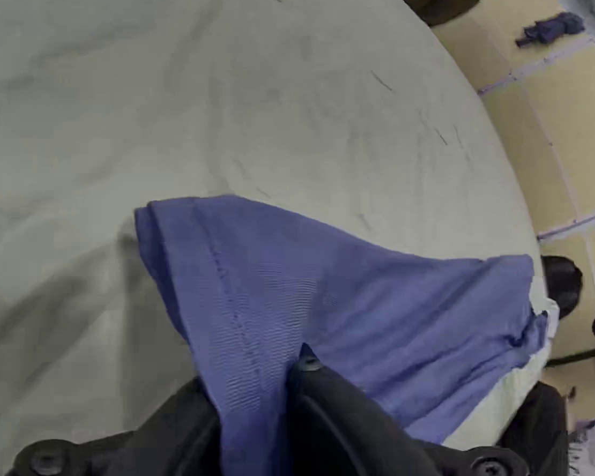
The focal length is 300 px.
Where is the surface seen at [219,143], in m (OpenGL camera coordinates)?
(-0.039, 0.046, -0.143)

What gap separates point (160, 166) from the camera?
11.9cm

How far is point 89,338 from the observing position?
86 millimetres

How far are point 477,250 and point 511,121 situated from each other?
1644mm

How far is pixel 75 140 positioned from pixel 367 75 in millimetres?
294

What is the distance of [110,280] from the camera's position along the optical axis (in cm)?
9.6

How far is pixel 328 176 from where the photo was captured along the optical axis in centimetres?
19.4

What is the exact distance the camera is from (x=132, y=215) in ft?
0.350

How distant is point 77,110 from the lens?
0.318ft

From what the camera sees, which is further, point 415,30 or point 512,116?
point 512,116

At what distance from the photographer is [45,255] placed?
0.266 ft

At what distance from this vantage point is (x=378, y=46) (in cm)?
36.1

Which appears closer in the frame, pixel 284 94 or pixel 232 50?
pixel 232 50

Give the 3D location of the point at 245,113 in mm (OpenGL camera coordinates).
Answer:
(-29, 70, -160)

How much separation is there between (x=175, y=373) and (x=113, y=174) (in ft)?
0.267

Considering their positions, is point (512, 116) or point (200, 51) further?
point (512, 116)

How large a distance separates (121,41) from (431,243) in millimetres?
289

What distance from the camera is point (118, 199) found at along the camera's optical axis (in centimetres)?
10.4

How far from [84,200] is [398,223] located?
21.6cm

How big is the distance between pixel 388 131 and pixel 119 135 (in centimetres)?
24.6

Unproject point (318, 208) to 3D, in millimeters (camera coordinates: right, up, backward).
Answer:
(12, 17, -179)

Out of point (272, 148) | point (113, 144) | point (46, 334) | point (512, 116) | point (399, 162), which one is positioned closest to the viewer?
point (46, 334)

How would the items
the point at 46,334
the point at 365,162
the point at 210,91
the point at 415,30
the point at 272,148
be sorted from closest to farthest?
1. the point at 46,334
2. the point at 210,91
3. the point at 272,148
4. the point at 365,162
5. the point at 415,30
